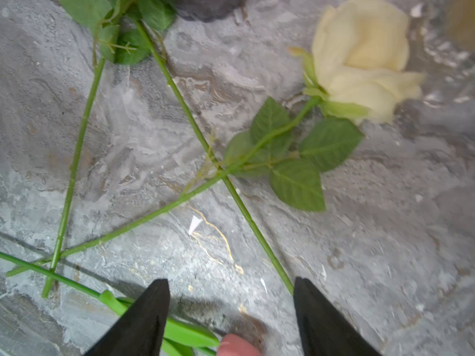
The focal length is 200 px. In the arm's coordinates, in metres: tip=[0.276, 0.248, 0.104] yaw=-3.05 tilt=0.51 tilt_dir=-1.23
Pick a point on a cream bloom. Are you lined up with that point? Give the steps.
Cream bloom: at (360, 46)
Spot straight below the gripper: (247, 236)
Error right in the picture: about 0.076 m
Error up in the picture: about 0.132 m
Picture right, in the arm's axes = (cos(yaw), sin(yaw)) = (cos(-3.05), sin(-3.05)) = (-0.996, -0.091)
Picture up, in the arm's axes = (-sin(yaw), cos(yaw)) = (0.091, -0.996)
Move = error right * picture right + error up * picture up = 0.076 * (-0.996, -0.091) + 0.132 * (0.091, -0.996) = (-0.064, -0.138) m
Goal = tip + move = (0.276, 0.248) + (-0.064, -0.138) = (0.212, 0.110) m
Length of the move = sqrt((-0.064)^2 + (-0.138)^2) = 0.152 m
Lined up (within 0.02 m)? 0.152 >= 0.02, so no
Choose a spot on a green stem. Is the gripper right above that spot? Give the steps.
Green stem: at (102, 61)
Spot straight below the gripper: (247, 236)
Error right in the picture: about -0.147 m
Error up in the picture: about 0.161 m
Picture right, in the arm's axes = (cos(yaw), sin(yaw)) = (cos(-3.05), sin(-3.05)) = (-0.996, -0.091)
Picture up, in the arm's axes = (-sin(yaw), cos(yaw)) = (0.091, -0.996)
Move = error right * picture right + error up * picture up = -0.147 * (-0.996, -0.091) + 0.161 * (0.091, -0.996) = (0.161, -0.147) m
Goal = tip + move = (0.276, 0.248) + (0.161, -0.147) = (0.437, 0.101) m
Length of the move = sqrt(0.161^2 + (-0.147)^2) = 0.218 m
Lined up (within 0.02 m)? 0.218 >= 0.02, so no
